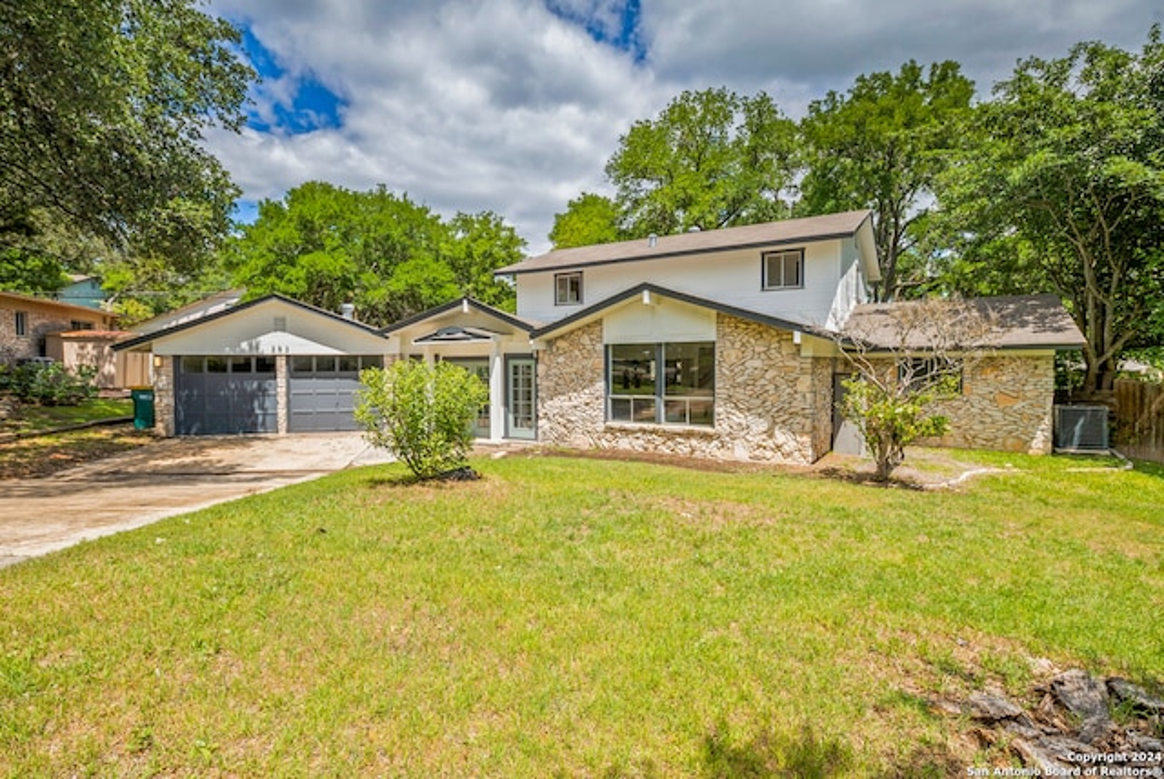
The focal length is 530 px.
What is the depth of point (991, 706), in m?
3.311
